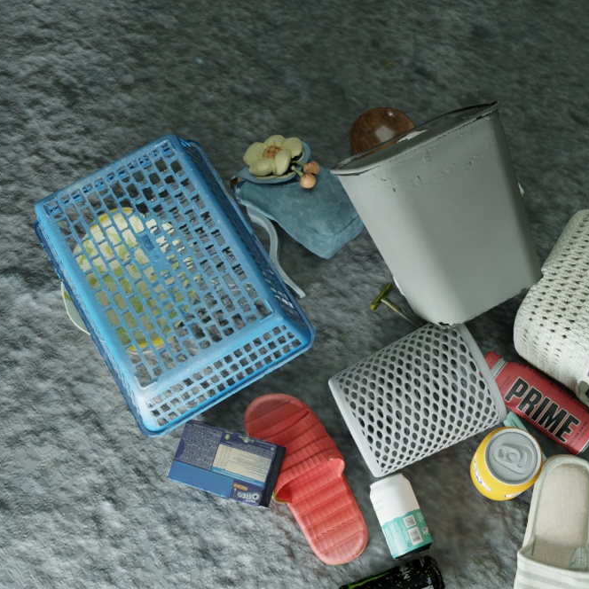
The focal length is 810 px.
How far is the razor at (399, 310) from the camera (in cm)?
114.5
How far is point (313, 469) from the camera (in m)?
1.030
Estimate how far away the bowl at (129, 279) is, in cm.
113.6
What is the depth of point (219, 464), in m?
1.036
